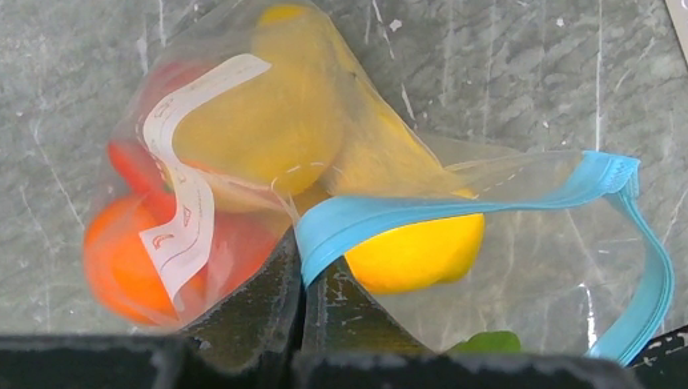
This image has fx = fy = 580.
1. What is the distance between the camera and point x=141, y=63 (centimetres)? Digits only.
34.7
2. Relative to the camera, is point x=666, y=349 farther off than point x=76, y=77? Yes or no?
Yes.
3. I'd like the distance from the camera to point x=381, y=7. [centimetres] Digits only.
36.3
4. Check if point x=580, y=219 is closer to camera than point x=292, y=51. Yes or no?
No.
